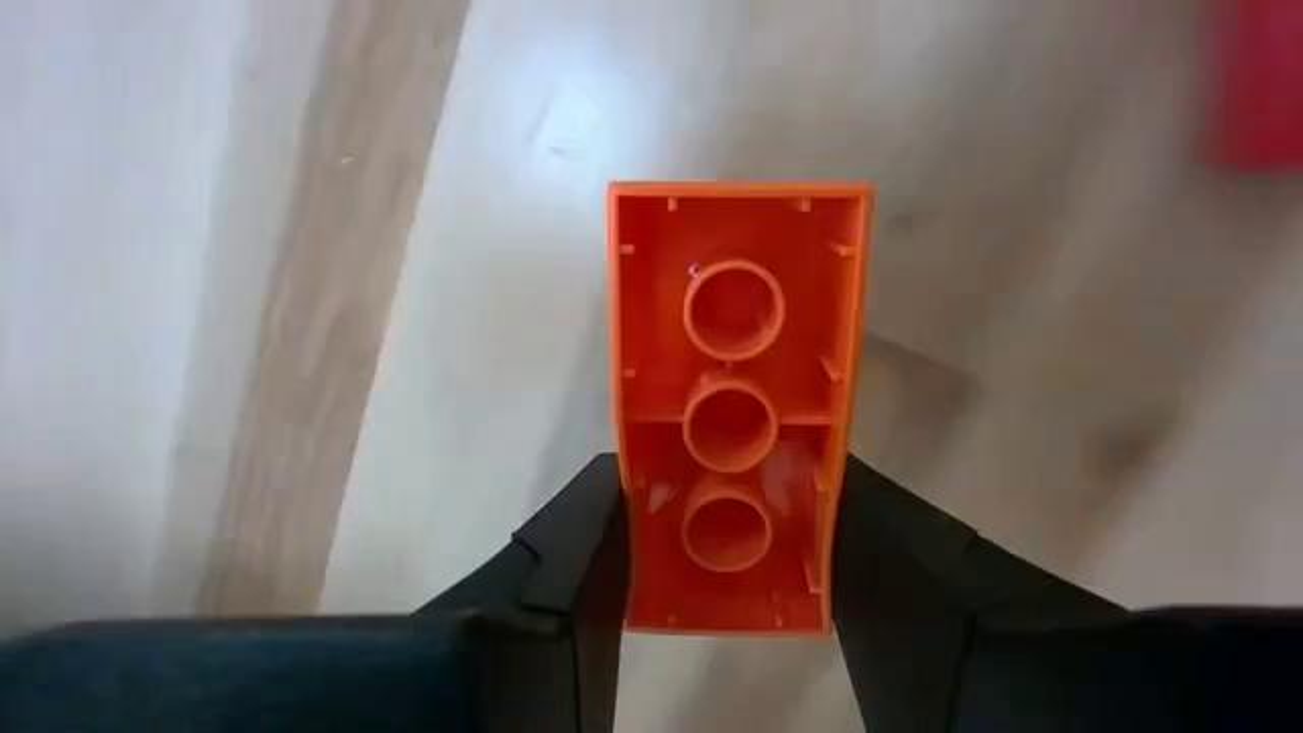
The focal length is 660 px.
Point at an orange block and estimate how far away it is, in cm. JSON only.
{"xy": [740, 255], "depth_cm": 8.7}
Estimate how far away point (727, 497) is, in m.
0.09
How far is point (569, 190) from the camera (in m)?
0.14
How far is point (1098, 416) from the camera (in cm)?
14.9
